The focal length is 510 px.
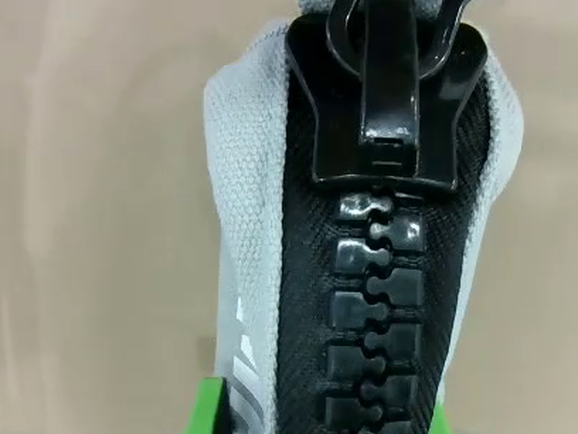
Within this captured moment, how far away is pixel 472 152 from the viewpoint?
7.6 centimetres

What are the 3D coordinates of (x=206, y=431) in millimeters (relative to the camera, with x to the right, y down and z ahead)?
(-20, 51, 114)

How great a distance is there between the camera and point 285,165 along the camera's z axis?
7.8cm

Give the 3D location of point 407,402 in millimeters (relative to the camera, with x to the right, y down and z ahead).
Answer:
(18, 29, 75)

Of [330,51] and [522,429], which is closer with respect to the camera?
[330,51]

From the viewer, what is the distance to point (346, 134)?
75 mm

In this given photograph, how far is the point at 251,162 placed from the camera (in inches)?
3.16

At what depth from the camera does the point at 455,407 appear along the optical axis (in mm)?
172

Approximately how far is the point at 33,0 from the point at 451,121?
0.15m

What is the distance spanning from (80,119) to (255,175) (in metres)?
0.11

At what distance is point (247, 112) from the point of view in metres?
0.08

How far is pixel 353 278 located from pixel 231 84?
0.04m

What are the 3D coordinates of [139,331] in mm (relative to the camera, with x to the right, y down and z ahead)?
(-54, 41, 178)

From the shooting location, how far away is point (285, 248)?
0.08m

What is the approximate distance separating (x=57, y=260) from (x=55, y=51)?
7.4 centimetres

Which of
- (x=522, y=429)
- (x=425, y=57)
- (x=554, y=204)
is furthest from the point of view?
(x=522, y=429)

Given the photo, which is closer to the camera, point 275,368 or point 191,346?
point 275,368

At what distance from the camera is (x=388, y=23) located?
7.5cm

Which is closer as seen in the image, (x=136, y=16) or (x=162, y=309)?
(x=136, y=16)

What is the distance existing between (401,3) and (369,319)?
0.05 m

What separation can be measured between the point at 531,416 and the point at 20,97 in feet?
0.72

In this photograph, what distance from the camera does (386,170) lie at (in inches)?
2.86

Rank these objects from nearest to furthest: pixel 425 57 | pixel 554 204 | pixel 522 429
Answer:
pixel 425 57 → pixel 554 204 → pixel 522 429
